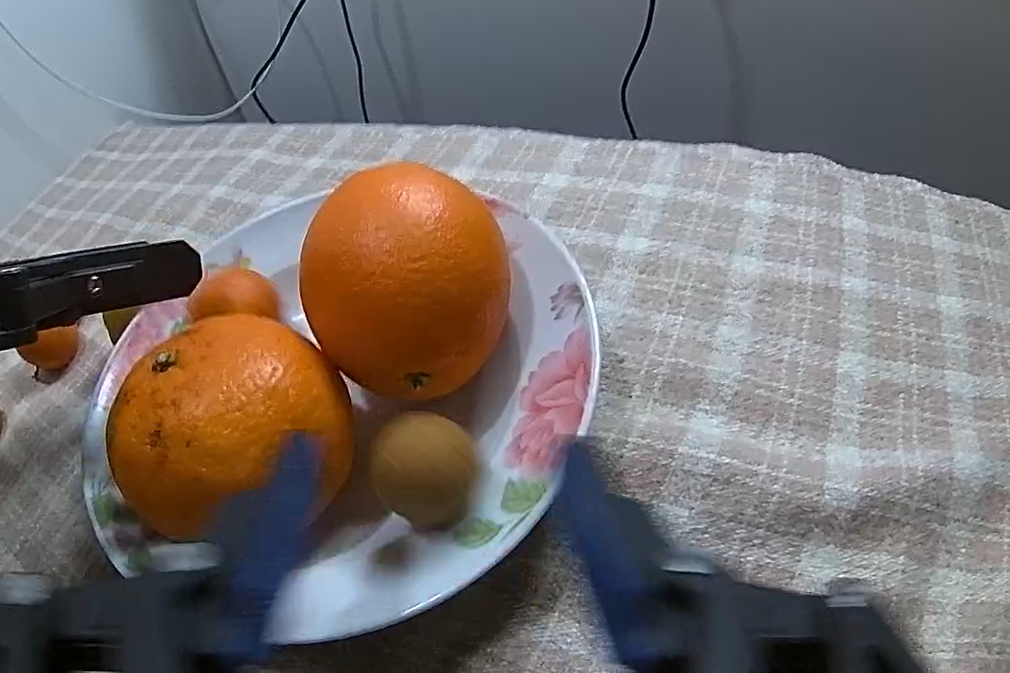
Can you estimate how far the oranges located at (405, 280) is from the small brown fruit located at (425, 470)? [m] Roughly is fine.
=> 0.05 meters.
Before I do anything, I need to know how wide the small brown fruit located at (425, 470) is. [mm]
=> 29 millimeters.
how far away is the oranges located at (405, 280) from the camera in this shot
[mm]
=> 150 millimeters.
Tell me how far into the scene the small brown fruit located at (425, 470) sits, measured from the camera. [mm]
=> 134 millimeters.
